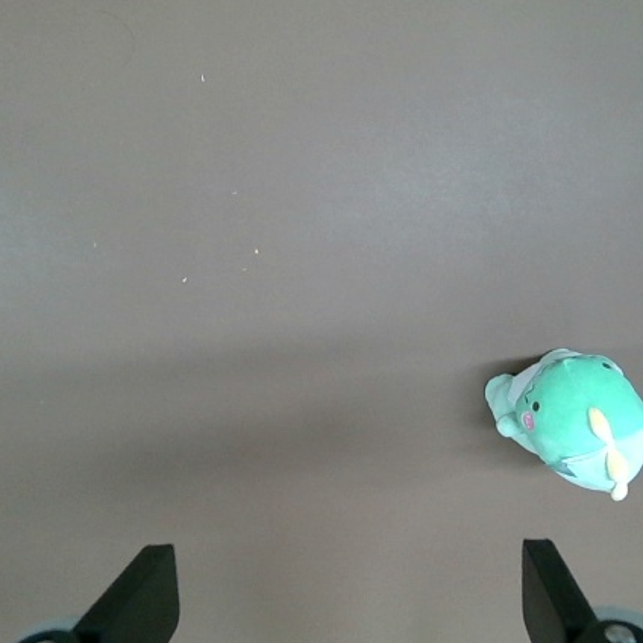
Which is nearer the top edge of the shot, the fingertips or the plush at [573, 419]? The plush at [573, 419] is nearer the top of the shot than the fingertips.
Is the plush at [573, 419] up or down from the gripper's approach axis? The gripper should go down.
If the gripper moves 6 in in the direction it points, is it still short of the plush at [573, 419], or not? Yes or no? yes
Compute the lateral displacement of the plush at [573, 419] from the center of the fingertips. Probably 15.7 cm right.
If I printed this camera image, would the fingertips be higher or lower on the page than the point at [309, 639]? In the camera image, the fingertips appear higher than the point at [309, 639].
